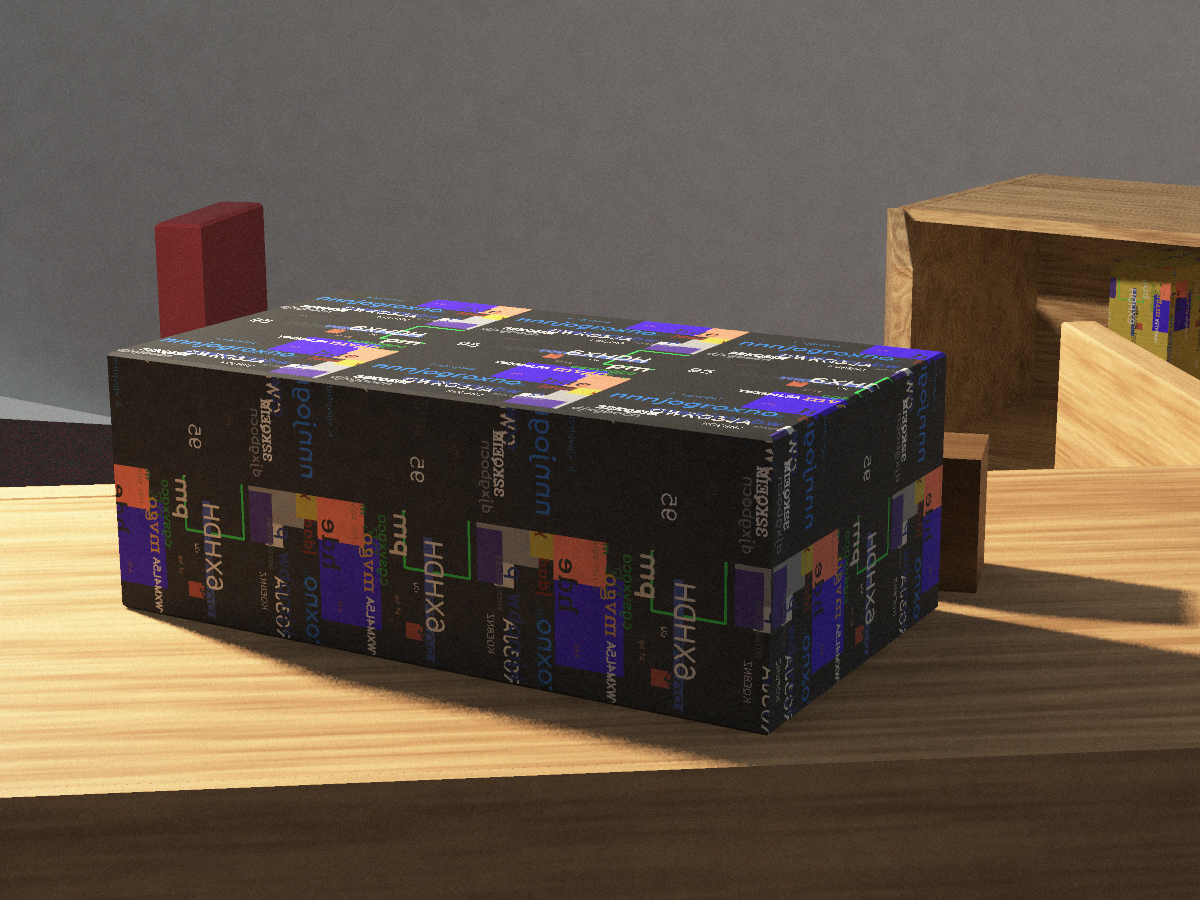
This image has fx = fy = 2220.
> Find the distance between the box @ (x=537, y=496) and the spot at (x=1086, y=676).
4.9 inches
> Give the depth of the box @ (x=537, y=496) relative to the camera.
18.1 inches
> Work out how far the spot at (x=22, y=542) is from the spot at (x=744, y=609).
8.9 inches
